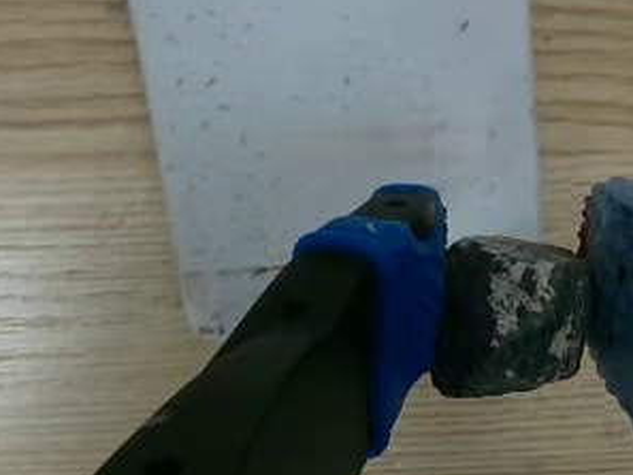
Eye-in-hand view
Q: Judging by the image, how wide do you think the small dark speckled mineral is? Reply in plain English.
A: The small dark speckled mineral has a width of 0.9in.
